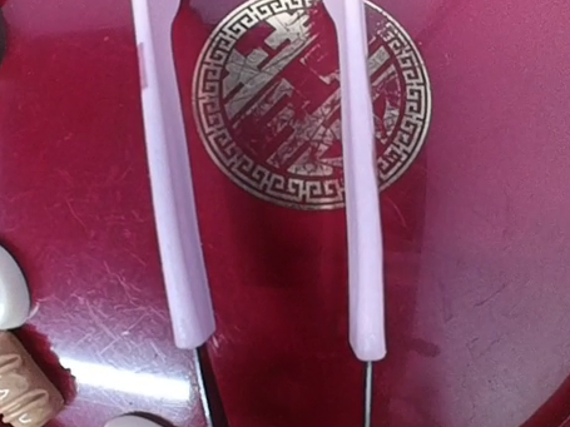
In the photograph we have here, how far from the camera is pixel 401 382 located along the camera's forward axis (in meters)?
0.114

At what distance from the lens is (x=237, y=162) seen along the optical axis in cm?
11.7

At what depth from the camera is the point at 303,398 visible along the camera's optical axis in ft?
0.375

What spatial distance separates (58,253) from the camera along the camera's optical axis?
0.382ft

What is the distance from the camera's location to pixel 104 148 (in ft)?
0.387

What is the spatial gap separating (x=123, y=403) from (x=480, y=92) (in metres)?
0.145

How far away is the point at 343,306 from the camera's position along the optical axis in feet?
0.378

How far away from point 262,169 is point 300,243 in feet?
0.075

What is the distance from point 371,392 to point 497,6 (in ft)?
0.428

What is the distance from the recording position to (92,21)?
0.120m

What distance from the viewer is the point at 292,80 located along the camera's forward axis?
0.118 m

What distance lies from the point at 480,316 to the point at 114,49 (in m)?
0.138

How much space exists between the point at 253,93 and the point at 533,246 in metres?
0.096

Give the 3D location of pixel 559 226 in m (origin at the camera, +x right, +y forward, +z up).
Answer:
(0.087, 0.116, -0.003)

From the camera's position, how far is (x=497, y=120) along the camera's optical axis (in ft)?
0.385

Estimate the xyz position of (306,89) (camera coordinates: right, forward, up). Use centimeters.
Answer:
(0.6, 11.8, 3.5)

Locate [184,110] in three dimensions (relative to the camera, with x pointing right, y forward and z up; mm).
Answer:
(-29, 118, 30)

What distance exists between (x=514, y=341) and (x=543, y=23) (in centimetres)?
10.8
